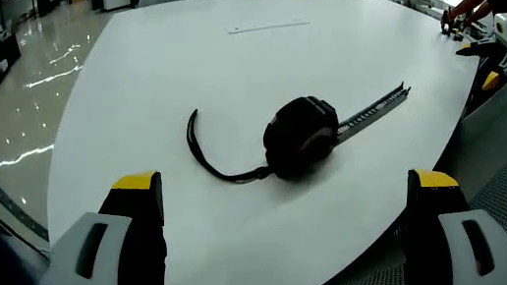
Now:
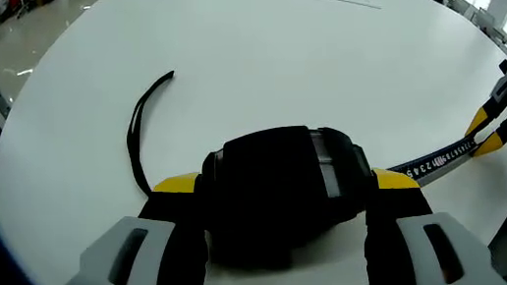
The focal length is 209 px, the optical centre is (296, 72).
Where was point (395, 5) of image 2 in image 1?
[320, 15]
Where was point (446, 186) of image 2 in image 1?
[392, 120]
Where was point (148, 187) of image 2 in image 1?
[226, 177]
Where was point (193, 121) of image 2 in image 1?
[230, 132]
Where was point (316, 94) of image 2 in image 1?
[291, 95]
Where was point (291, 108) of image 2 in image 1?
hidden
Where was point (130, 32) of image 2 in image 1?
[138, 94]
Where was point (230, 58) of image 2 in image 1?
[228, 90]
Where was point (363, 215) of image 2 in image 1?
[347, 145]
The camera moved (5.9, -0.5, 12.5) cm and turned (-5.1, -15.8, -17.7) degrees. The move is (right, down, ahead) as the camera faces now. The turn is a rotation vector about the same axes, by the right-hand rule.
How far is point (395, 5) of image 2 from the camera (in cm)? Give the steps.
Same point in image 1: (320, 15)
Lens distortion: too large to triangulate
Depth by eye: about 58.4 cm
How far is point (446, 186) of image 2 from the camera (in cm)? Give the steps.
Same point in image 1: (392, 120)
Lens distortion: too large to triangulate
Depth by eye: about 14.9 cm
